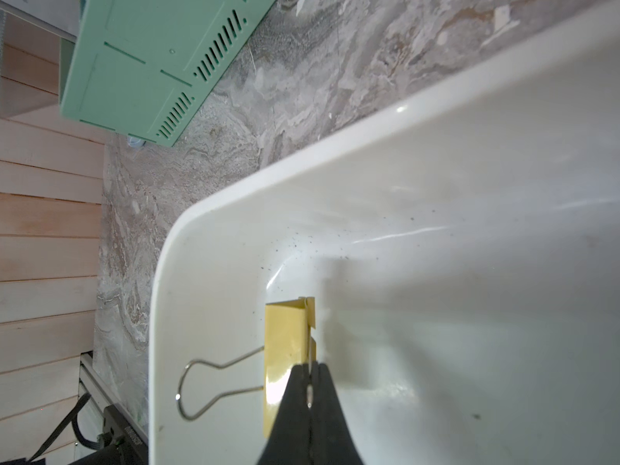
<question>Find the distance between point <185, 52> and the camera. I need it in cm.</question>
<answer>Roughly 19.7 cm.</answer>
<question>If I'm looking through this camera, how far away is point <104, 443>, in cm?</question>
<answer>Looks like 32.8 cm.</answer>
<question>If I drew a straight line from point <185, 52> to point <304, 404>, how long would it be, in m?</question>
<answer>About 0.232 m, straight-line.</answer>
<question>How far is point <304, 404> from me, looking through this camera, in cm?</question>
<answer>7.2 cm.</answer>
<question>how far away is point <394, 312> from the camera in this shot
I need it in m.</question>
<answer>0.114 m or so.</answer>
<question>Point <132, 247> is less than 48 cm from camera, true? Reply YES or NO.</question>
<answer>YES.</answer>
